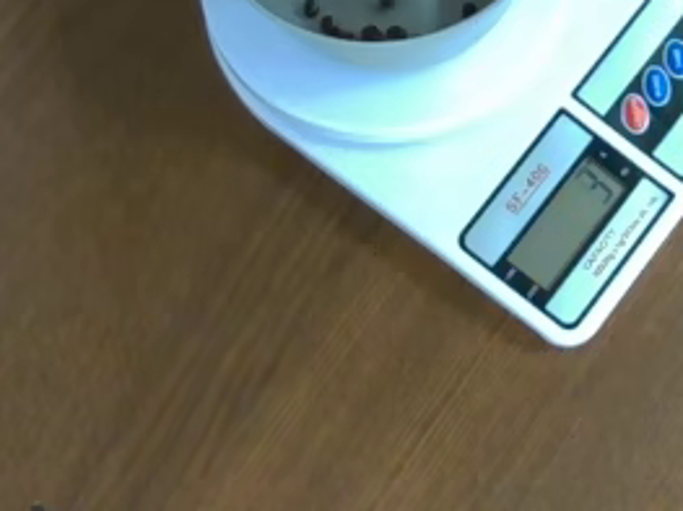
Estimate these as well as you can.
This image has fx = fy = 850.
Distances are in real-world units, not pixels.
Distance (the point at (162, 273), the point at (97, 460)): 7.7 centimeters.
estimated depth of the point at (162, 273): 35.7 centimeters.
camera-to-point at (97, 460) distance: 34.4 centimeters.
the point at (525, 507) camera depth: 30.9 centimeters.
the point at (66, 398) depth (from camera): 35.3 centimeters.
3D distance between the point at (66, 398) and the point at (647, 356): 23.0 centimeters.
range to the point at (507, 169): 31.7 centimeters.
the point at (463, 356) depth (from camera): 32.6 centimeters.
